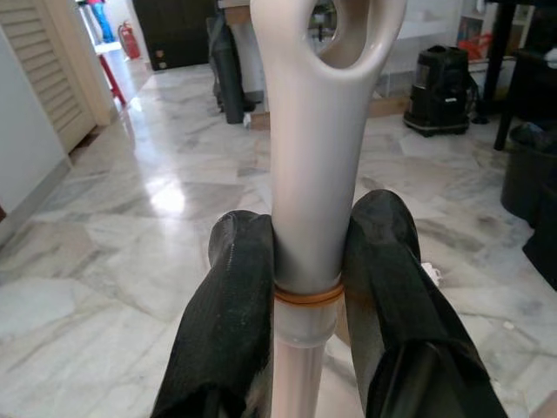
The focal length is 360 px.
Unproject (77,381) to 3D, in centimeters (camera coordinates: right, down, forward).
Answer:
(-53.7, 45.6, 92.0)

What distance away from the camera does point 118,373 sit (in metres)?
0.928

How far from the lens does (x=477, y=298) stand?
101.0 centimetres

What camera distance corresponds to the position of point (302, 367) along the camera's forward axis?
125 mm

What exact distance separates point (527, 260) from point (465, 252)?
177 mm

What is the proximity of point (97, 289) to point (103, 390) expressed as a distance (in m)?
0.396

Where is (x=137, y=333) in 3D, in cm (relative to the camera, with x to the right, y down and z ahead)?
(-42.2, 36.8, 102.4)

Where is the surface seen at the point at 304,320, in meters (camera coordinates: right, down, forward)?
(0.006, 0.031, 0.097)

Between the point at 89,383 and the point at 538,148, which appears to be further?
the point at 538,148

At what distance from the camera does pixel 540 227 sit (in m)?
1.064

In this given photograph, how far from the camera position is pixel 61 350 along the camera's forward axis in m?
1.004

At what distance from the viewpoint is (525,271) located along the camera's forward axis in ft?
3.524

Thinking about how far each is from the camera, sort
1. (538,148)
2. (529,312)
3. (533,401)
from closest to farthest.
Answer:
(533,401) < (529,312) < (538,148)

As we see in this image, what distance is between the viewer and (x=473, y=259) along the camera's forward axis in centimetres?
113.2

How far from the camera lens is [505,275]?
1.068 meters

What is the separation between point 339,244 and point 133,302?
3.892ft

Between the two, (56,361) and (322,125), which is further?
(56,361)

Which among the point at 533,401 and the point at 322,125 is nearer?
the point at 322,125

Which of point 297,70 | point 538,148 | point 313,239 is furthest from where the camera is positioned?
point 538,148

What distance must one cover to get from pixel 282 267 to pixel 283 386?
6.3 centimetres

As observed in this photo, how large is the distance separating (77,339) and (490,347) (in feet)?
3.740

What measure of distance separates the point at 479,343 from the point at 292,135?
40.76 inches

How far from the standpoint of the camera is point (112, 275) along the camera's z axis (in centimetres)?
124.7
